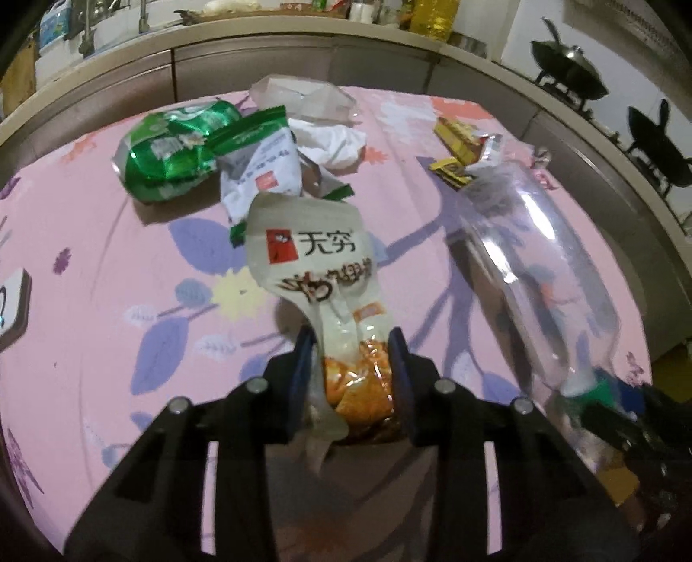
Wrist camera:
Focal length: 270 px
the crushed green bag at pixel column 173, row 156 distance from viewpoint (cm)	13.5
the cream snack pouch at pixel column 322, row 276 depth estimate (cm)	10.8
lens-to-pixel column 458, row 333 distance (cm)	14.9
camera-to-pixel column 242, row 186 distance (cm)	15.0
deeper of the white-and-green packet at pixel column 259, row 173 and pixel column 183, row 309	white-and-green packet at pixel column 259, row 173
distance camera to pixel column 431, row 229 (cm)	19.2
